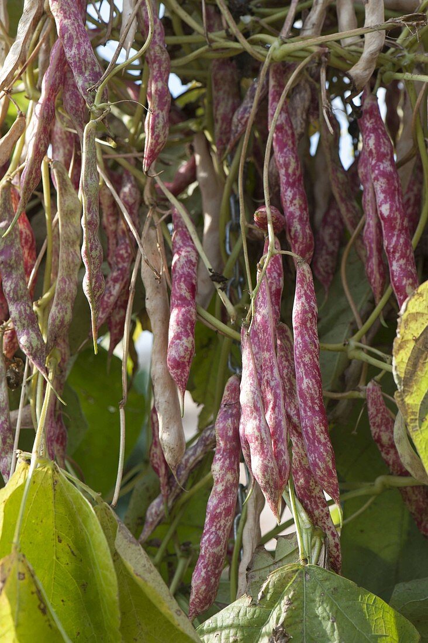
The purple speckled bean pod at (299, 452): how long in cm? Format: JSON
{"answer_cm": 14.0}
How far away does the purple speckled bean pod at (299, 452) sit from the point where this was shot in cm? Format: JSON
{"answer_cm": 58.0}
